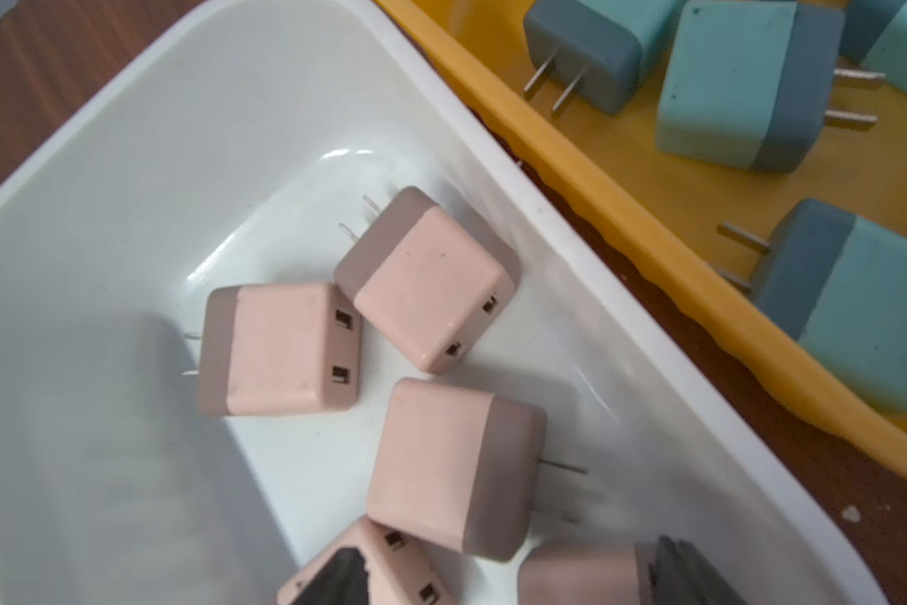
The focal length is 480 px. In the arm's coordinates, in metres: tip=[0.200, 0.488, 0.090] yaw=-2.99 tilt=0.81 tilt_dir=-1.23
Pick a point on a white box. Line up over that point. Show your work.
White box: pixel (34, 182)
Going straight down, the gripper lands at: (525, 549)
Gap right in the picture ≈ -0.141 m
Gap up in the picture ≈ 0.093 m
Picture right, in the arm's axes = (cos(yaw), sin(yaw)) = (cos(-2.99), sin(-2.99)) = (-0.989, -0.151)
Picture up, in the arm's axes = (-sin(yaw), cos(yaw)) = (0.151, -0.989)
Move = gap right · picture right + gap up · picture up = -0.141 · (-0.989, -0.151) + 0.093 · (0.151, -0.989) = (0.153, -0.071) m
New position = tip + move = (0.200, 0.488) + (0.153, -0.071) = (0.353, 0.417) m
Length of the move = √(0.153² + (-0.071)²) = 0.169 m
Lined up to begin with (within 0.02 m)? 0.169 ≥ 0.02, so no
